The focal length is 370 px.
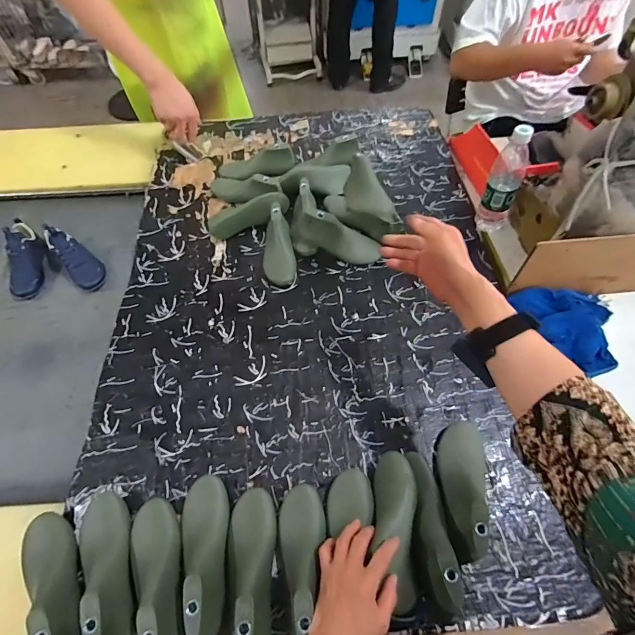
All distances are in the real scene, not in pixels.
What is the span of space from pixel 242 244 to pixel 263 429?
43.2cm

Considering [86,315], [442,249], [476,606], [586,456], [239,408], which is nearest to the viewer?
[586,456]

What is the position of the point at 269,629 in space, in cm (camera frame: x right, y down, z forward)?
(-6.2, 39.7, 46.6)

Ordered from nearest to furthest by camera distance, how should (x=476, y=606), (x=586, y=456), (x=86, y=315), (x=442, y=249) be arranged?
(x=586, y=456) → (x=442, y=249) → (x=476, y=606) → (x=86, y=315)

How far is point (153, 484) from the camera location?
22.65 inches

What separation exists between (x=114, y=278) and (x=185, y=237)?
20.6 centimetres

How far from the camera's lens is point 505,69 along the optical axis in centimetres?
110.4

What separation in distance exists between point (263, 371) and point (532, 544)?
0.488 m

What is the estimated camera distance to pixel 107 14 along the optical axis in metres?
0.791

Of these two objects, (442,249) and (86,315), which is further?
(86,315)

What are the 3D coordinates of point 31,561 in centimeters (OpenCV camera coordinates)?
(-40.0, 34.1, 51.1)

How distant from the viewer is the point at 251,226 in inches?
33.90

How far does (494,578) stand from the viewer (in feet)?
1.647

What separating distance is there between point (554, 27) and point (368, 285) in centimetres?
112.4

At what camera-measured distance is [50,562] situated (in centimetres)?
50.2

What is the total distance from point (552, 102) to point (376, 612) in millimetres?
1593

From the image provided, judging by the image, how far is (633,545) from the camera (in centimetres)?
23.4

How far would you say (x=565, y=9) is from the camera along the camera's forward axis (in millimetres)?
1125

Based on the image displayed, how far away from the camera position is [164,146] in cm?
104.7

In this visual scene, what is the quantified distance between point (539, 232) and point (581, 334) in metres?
0.237

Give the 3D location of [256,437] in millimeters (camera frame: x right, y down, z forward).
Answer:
(-103, 200, 613)

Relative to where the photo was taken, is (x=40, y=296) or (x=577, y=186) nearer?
(x=577, y=186)

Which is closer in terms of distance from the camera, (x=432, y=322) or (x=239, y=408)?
(x=239, y=408)
